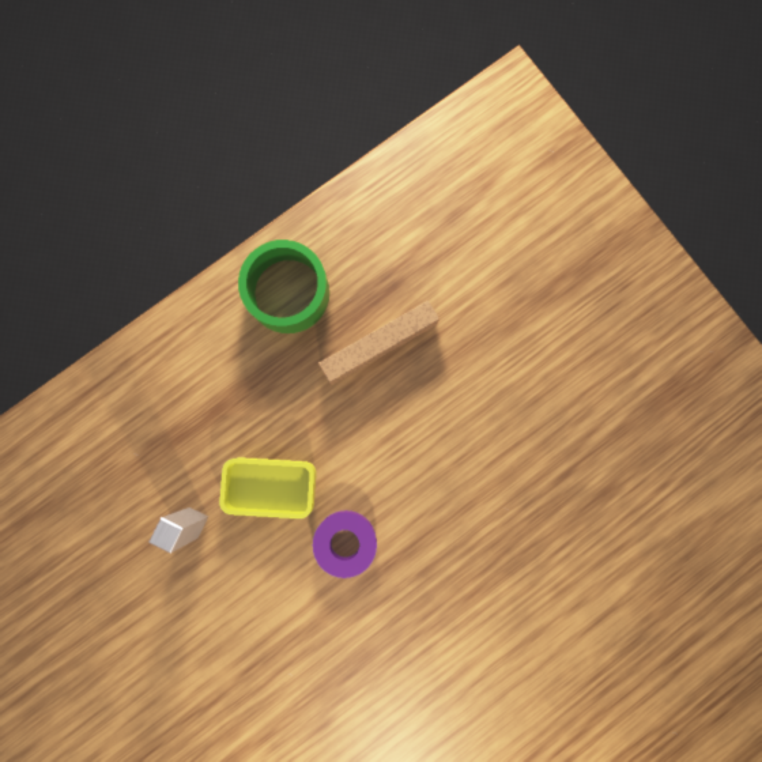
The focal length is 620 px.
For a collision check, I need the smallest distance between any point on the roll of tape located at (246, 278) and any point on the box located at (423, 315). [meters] 0.045
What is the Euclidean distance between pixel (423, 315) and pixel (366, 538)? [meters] 0.246
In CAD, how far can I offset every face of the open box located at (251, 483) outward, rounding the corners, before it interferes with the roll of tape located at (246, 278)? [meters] 0.142
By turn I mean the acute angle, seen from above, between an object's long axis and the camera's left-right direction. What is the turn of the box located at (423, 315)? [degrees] 30
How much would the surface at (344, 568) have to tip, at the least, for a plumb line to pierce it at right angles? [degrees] 1
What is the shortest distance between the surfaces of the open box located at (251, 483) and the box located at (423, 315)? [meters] 0.089
